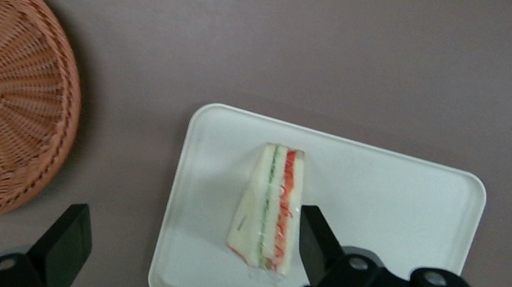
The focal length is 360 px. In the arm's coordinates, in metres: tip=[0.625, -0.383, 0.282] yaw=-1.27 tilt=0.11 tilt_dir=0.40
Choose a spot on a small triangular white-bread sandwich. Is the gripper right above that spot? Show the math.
Small triangular white-bread sandwich: pixel (271, 208)
Going straight down, the gripper lands at: (216, 125)
Error right in the image ~ 0.059 m
Error up in the image ~ -0.080 m
Image right, in the arm's axes = (cos(yaw), sin(yaw)) = (cos(-1.27), sin(-1.27)) = (0.296, -0.955)
Image up, in the arm's axes = (-sin(yaw), cos(yaw)) = (0.955, 0.296)
Move = error right * image right + error up * image up = 0.059 * (0.296, -0.955) + (-0.080) * (0.955, 0.296) = (-0.059, -0.080) m
New position = tip + move = (0.625, -0.383) + (-0.059, -0.080) = (0.566, -0.463) m
Distance to move = sqrt((-0.059)**2 + (-0.080)**2) = 0.099 m
Lined up (within 0.02 m)? 0.099 >= 0.02, so no
